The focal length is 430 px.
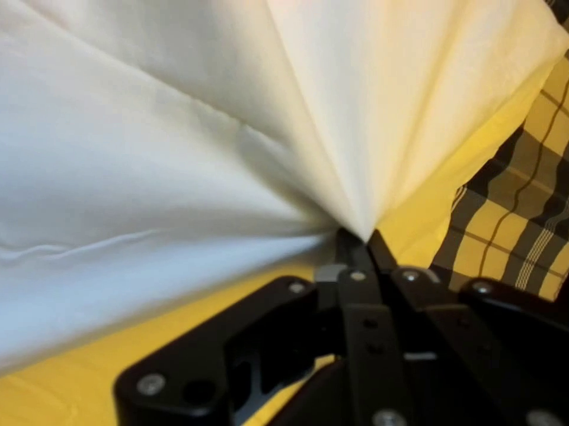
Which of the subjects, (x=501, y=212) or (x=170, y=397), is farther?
(x=501, y=212)

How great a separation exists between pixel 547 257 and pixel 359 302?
3.562 feet

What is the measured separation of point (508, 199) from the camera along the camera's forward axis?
34.94 inches

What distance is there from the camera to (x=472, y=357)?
8.7cm

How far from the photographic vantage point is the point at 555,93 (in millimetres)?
864

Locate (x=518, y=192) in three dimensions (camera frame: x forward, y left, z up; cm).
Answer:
(88.9, -47.4, 4.1)

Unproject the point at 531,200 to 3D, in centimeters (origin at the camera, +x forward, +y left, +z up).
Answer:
(91.6, -51.4, 2.7)

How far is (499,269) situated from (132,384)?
3.283 ft

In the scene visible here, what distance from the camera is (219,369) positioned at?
0.090m

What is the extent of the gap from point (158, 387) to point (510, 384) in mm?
65

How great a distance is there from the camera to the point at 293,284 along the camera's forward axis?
0.120 m

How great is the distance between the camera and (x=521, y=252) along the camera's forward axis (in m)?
0.968

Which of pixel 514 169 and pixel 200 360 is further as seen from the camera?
pixel 514 169

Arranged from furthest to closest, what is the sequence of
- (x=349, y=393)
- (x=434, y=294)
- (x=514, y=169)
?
(x=514, y=169)
(x=434, y=294)
(x=349, y=393)

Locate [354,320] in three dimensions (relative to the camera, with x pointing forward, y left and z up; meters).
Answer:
(0.099, -0.016, -0.025)

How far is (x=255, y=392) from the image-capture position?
4.22 inches

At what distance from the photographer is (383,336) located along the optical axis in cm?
9.4

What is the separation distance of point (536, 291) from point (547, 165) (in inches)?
12.48

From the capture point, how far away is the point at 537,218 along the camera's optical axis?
94.9 cm

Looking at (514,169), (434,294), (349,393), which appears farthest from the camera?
(514,169)

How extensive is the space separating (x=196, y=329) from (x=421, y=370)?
5.1 cm

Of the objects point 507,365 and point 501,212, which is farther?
point 501,212
